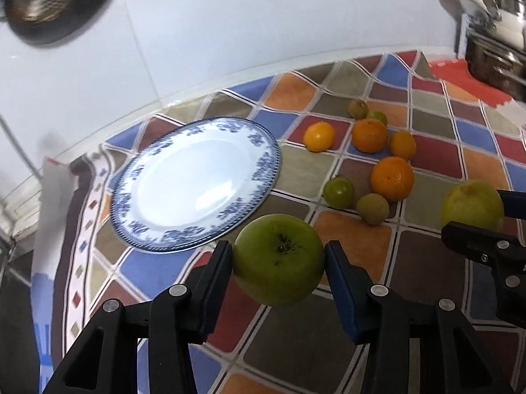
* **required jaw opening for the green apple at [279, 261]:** 43 mm
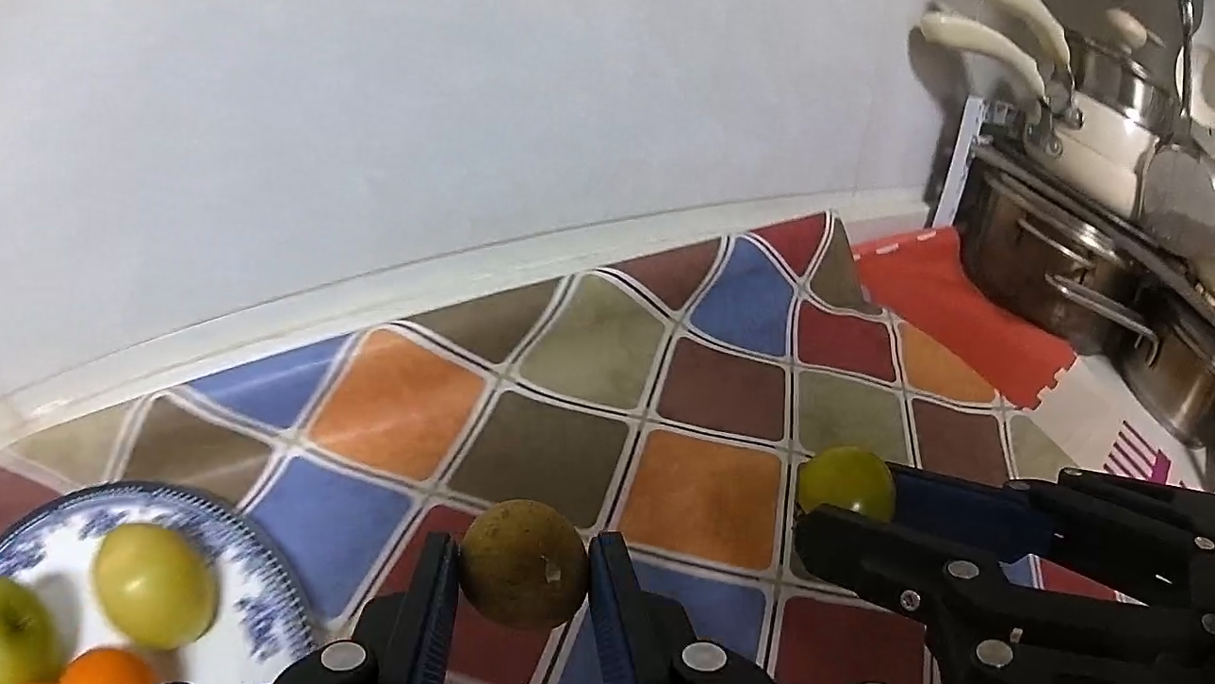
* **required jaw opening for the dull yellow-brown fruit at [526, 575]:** 25 mm
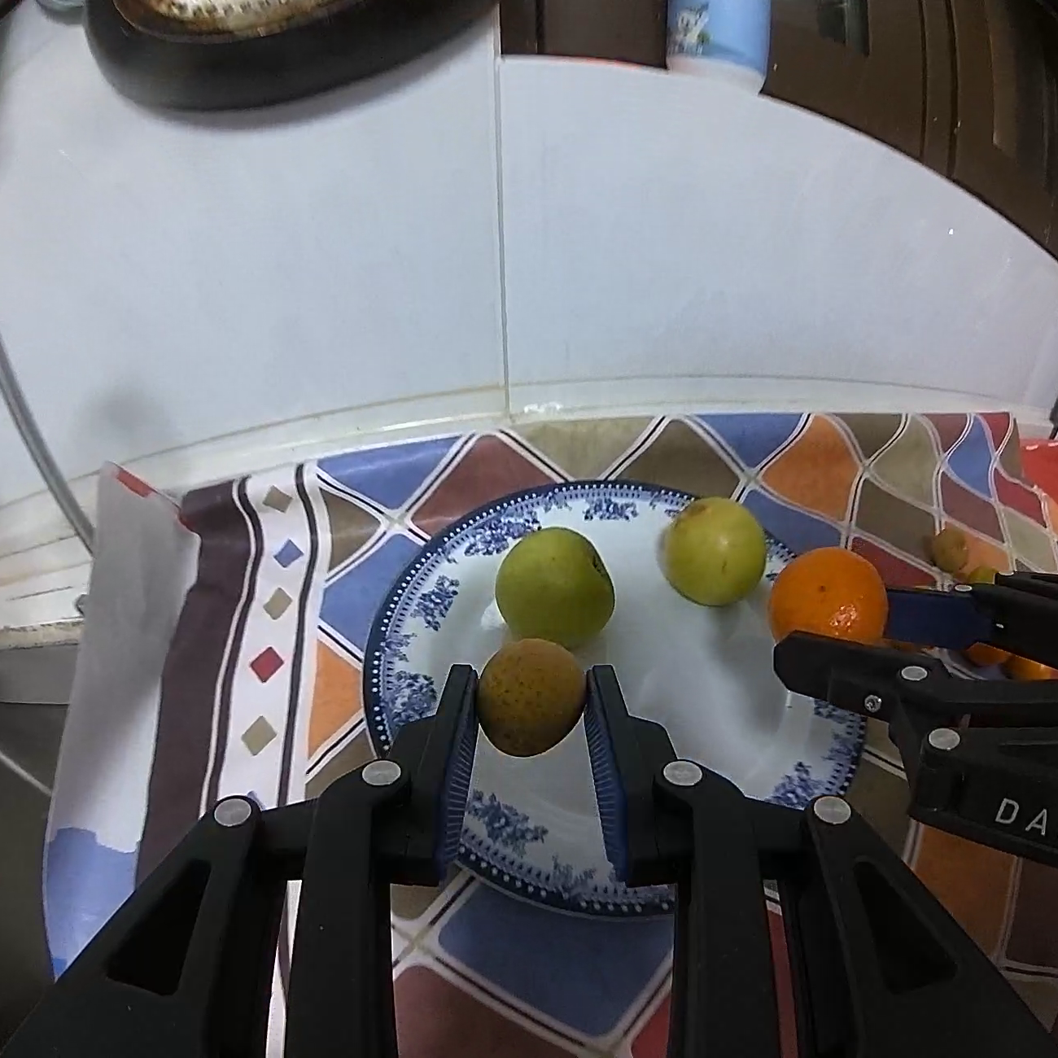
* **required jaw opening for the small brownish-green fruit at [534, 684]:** 24 mm
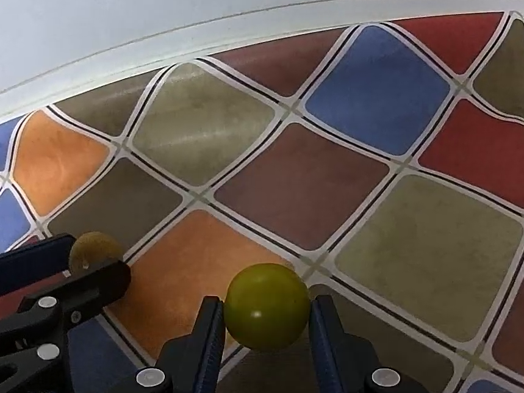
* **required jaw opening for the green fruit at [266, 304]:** 26 mm
